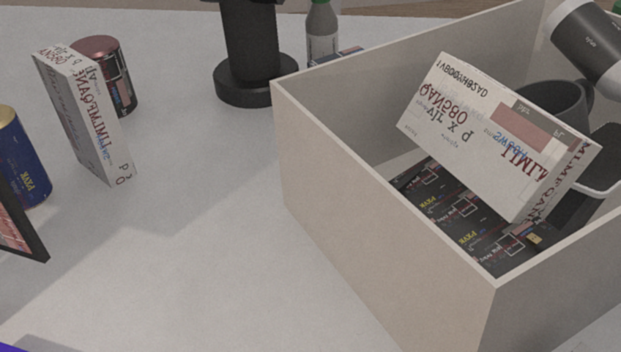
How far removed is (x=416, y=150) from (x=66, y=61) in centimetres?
44.3

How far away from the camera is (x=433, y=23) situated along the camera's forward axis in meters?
0.982

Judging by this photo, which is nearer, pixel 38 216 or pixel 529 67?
pixel 38 216

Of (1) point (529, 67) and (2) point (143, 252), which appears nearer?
(2) point (143, 252)

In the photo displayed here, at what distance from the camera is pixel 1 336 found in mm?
489

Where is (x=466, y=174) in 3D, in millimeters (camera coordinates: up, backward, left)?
(2, -499, -155)

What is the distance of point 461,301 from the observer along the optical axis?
0.337 m

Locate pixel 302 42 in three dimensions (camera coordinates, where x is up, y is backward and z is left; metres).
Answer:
(0.253, -0.949, 0.015)

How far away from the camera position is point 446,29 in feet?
1.912

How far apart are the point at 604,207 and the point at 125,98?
66.5 centimetres

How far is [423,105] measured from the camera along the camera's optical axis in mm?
546

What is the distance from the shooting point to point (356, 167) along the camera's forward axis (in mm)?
402

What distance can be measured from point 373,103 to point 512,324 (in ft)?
1.018

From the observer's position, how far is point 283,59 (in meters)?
0.824

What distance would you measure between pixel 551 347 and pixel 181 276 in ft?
1.191

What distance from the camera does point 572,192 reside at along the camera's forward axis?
59.3 cm

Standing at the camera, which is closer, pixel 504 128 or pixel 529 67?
pixel 504 128
